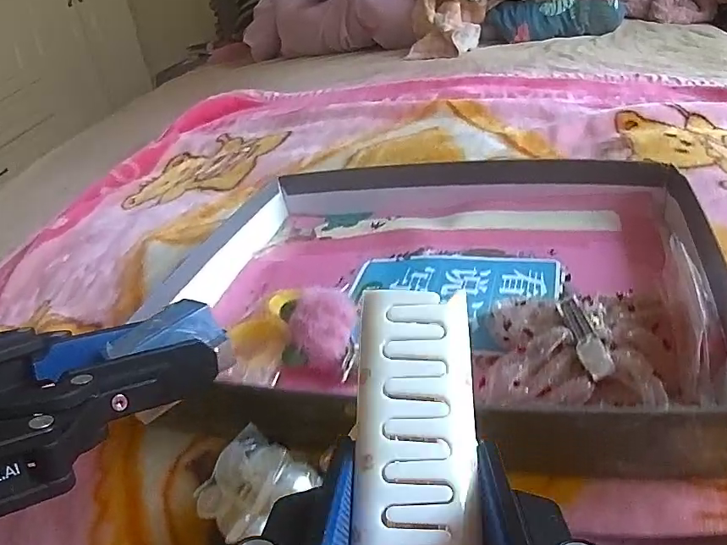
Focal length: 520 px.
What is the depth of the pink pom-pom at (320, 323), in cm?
25.0
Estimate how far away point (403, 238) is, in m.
0.353
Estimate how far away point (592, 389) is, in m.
0.196
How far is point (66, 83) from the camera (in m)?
2.020
